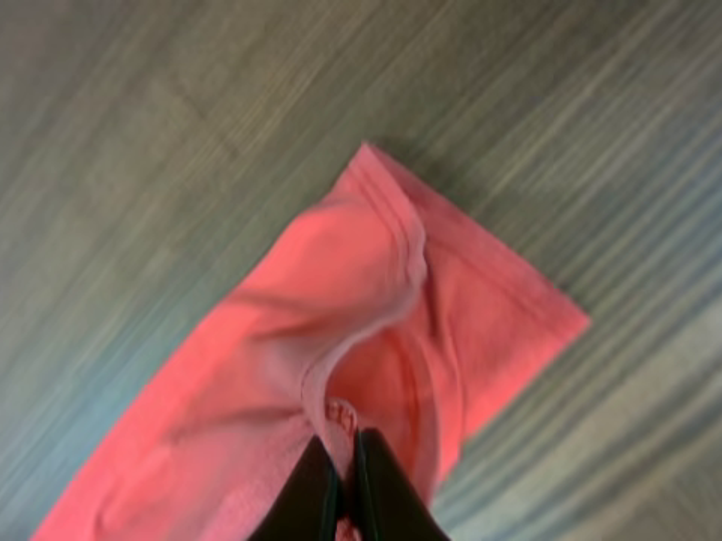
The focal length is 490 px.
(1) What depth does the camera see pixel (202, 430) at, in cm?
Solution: 29.0 centimeters
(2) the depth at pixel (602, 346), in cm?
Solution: 22.7 centimeters
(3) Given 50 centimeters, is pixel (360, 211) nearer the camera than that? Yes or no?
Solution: yes
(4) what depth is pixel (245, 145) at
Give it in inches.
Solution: 11.6 inches
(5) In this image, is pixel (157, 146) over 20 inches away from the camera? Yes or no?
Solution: no
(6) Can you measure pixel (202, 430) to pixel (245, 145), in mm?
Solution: 174 millimeters
